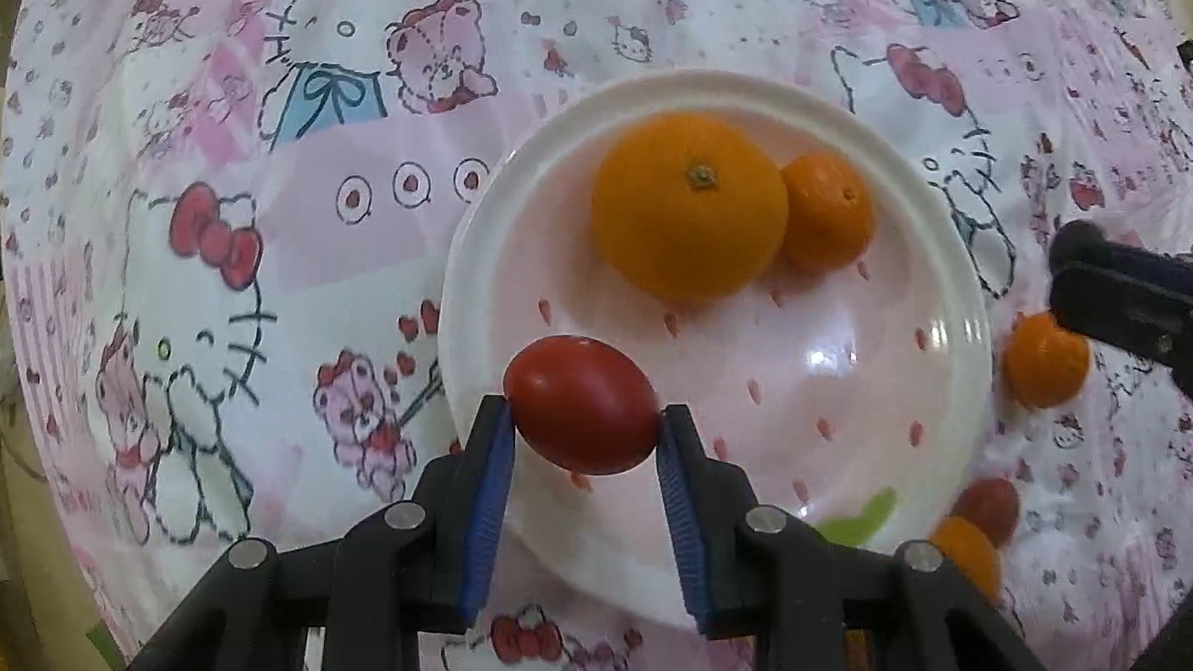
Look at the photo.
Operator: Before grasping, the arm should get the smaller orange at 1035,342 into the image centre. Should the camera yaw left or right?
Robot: right
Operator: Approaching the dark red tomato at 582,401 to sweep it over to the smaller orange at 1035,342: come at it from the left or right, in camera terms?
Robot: left
